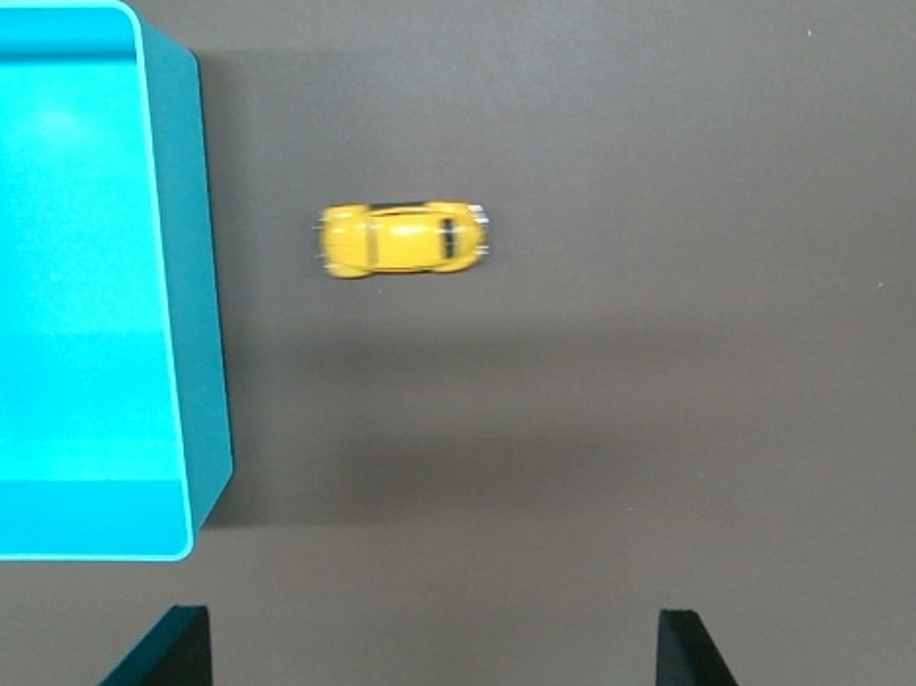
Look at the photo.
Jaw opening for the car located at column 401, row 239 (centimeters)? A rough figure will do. Roughly 4 centimeters
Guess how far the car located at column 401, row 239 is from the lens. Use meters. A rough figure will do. Roughly 0.48 meters
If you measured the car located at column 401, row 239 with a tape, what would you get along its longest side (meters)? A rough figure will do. Roughly 0.11 meters
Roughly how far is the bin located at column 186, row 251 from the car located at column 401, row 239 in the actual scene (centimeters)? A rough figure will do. Roughly 13 centimeters
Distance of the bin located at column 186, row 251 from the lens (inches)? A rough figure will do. Roughly 18 inches
